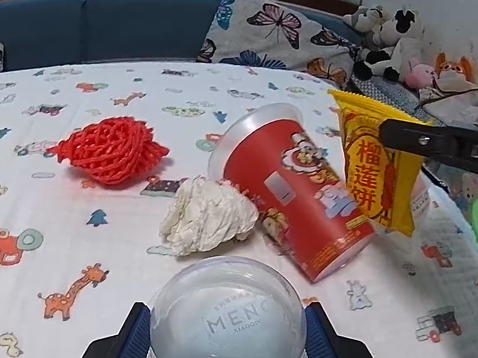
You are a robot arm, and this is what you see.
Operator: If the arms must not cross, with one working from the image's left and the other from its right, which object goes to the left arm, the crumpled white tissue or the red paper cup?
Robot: The crumpled white tissue.
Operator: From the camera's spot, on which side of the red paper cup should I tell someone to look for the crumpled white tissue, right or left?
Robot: Left.
